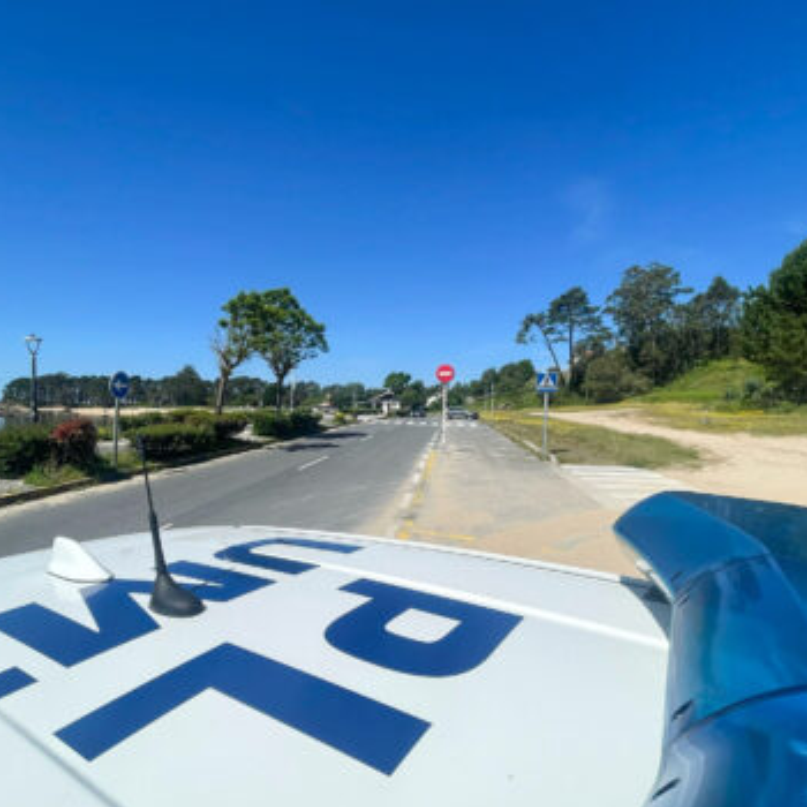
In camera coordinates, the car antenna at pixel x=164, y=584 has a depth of 64.8 cm.
